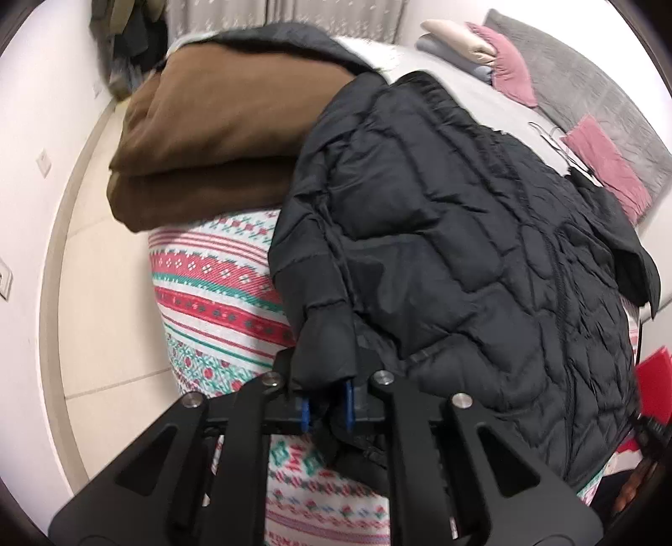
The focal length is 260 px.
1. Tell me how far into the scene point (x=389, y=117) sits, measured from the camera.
About 159 millimetres.
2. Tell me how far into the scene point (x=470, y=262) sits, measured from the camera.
About 136 millimetres.
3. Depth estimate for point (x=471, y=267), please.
About 136 millimetres.
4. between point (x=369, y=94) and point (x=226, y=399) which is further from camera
Point (x=369, y=94).
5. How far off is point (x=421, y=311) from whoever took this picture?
About 124 millimetres.
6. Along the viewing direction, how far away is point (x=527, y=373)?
About 111 millimetres.
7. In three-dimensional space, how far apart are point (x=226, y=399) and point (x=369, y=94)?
About 210 millimetres.
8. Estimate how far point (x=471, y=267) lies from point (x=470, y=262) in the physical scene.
About 3 millimetres.
